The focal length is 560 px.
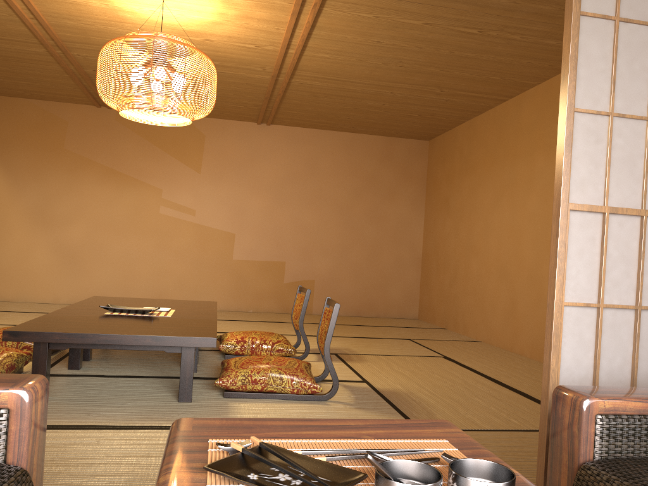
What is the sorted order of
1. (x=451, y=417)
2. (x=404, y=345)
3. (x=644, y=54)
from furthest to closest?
(x=404, y=345) > (x=644, y=54) > (x=451, y=417)

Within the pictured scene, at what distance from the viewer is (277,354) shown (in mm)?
4143

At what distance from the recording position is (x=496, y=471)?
0.76m

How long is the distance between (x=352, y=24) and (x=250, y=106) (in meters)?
2.73

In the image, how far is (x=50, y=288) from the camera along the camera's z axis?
6.96m

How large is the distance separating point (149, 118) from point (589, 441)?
375cm

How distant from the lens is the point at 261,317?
6.83 metres

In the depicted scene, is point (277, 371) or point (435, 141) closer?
point (277, 371)

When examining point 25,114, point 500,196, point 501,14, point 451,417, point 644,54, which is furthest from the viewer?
point 25,114

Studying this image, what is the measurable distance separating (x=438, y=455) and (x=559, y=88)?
4.71 meters

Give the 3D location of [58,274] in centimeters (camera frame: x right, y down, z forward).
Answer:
(-330, 25, 697)

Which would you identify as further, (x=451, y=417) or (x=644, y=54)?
(x=644, y=54)

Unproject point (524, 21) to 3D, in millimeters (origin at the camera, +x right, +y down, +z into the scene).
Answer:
(1381, -1603, 3869)

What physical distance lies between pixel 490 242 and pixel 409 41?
2431mm

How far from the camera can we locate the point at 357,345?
5165 mm

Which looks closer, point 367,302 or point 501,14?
point 501,14

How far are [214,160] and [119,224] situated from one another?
57.1 inches

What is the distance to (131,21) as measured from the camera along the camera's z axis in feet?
14.1

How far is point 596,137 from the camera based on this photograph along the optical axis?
3.01 metres

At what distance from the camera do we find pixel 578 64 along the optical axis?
3047 mm

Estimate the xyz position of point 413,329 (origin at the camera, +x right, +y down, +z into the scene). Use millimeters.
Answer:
(1059, 889, 6638)

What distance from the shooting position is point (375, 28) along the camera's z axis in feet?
13.6

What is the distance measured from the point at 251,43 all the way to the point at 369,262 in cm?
382
